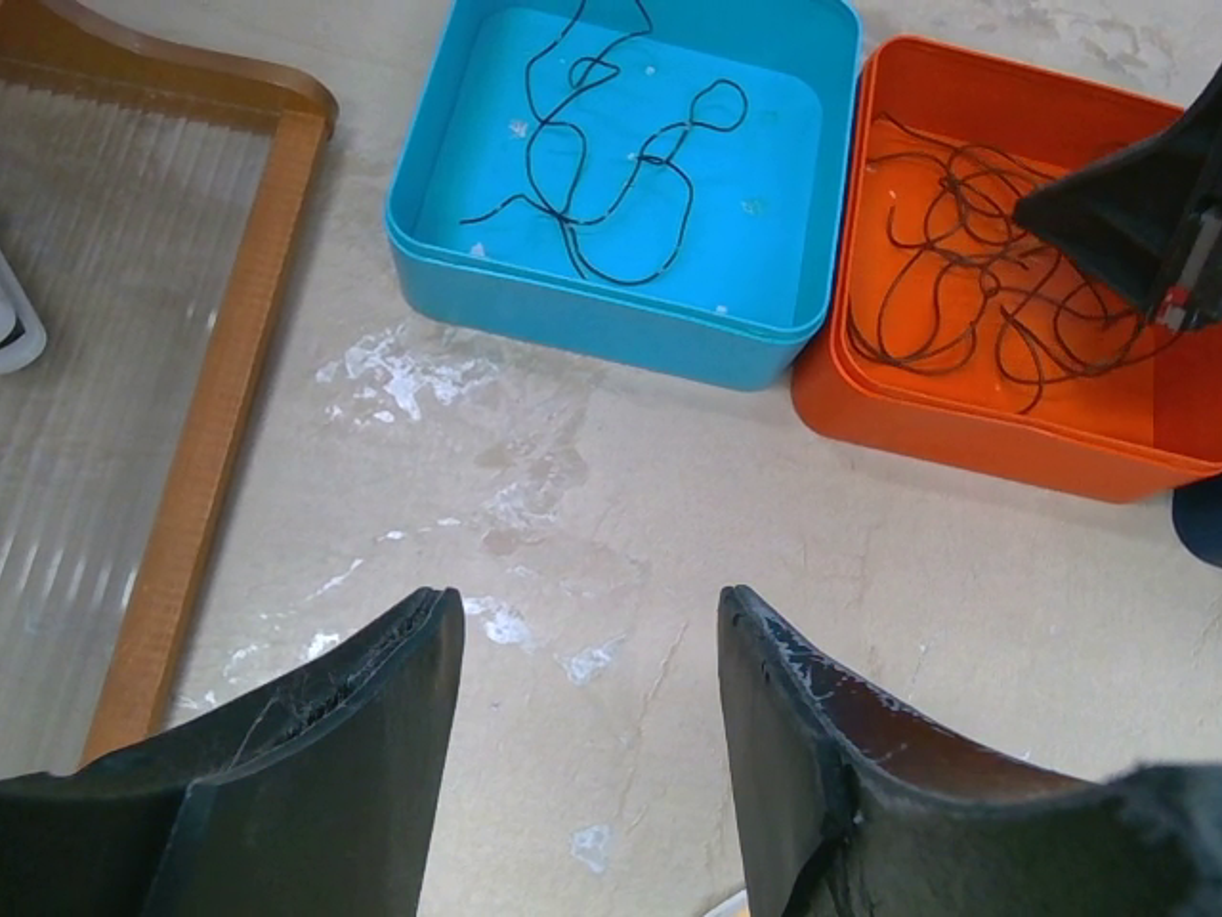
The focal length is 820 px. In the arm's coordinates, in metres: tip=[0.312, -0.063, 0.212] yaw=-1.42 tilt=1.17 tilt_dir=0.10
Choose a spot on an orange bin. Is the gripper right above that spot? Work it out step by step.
Orange bin: pixel (986, 104)
Spot straight below the gripper: (548, 685)
Gap right in the image ≈ 0.206 m
Gap up in the image ≈ 0.281 m
Image right, in the arm's axes = (cos(yaw), sin(yaw)) = (cos(-1.42), sin(-1.42)) = (0.150, -0.989)
Image up, in the arm's axes = (-sin(yaw), cos(yaw)) = (0.989, 0.150)
Move = gap right × image right + gap up × image up = 0.206 × (0.150, -0.989) + 0.281 × (0.989, 0.150) = (0.309, -0.162) m
Goal = tip + move = (0.312, -0.063) + (0.309, -0.162) = (0.621, -0.225) m
Length of the move = √(0.309² + (-0.162)²) = 0.349 m
Lined up (within 0.02 m)? 0.349 ≥ 0.02, so no
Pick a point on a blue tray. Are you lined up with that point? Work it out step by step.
Blue tray: pixel (716, 323)
Spot straight below the gripper: (548, 685)
Gap right in the image ≈ 0.060 m
Gap up in the image ≈ 0.137 m
Image right, in the arm's axes = (cos(yaw), sin(yaw)) = (cos(-1.42), sin(-1.42)) = (0.150, -0.989)
Image up, in the arm's axes = (-sin(yaw), cos(yaw)) = (0.989, 0.150)
Move = gap right × image right + gap up × image up = 0.060 × (0.150, -0.989) + 0.137 × (0.989, 0.150) = (0.144, -0.039) m
Goal = tip + move = (0.312, -0.063) + (0.144, -0.039) = (0.456, -0.102) m
Length of the move = √(0.144² + (-0.039)²) = 0.149 m
Lined up (within 0.02 m)? 0.149 ≥ 0.02, so no
